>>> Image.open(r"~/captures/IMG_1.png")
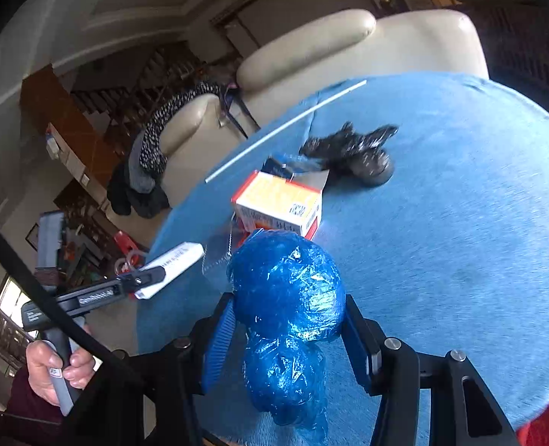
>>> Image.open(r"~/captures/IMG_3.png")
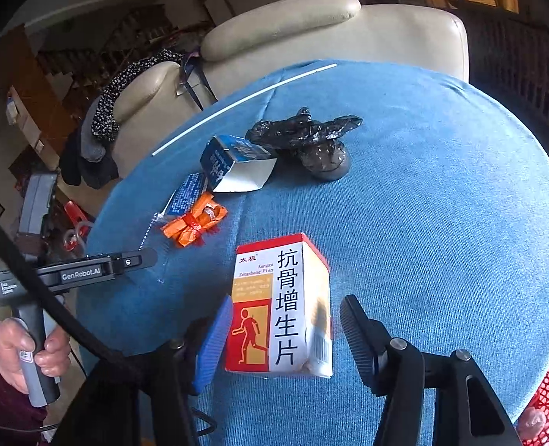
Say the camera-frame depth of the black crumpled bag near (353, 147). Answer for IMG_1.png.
23.2 centimetres

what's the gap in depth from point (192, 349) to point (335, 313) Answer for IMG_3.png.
7.6 centimetres

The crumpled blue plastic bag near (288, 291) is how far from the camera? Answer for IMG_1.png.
10.2 centimetres

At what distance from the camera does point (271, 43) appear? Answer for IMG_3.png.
56.6 centimetres

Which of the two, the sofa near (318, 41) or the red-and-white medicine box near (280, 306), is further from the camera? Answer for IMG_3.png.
the sofa

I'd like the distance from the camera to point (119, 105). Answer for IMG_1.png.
318.7 centimetres

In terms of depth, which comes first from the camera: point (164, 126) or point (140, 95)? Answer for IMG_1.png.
point (164, 126)

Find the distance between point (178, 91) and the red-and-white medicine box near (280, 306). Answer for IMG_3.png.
89.2 centimetres

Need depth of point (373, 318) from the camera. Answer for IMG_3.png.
13.5 centimetres

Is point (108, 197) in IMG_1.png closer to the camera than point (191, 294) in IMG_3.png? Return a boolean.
false

